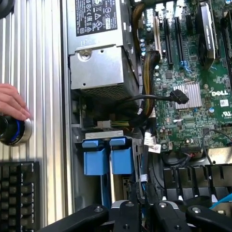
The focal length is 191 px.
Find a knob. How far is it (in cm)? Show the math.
Pixel: (8, 130)
Edge pixels: (6, 145), (11, 117)
Apparent size = sqrt((11 - 6)**2 + (145 - 117)**2) = 28 px
Real size ~ 5.8 cm
Distance from the camera = focal length * real size / apparent size = 191 * 5.8 / 28 = 39.6 cm
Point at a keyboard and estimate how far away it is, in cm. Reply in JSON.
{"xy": [6, 197], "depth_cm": 36.1}
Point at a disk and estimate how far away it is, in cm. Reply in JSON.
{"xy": [96, 163], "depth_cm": 21.3}
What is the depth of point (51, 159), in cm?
39.6
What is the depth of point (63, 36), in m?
0.23
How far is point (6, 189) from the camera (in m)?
0.36
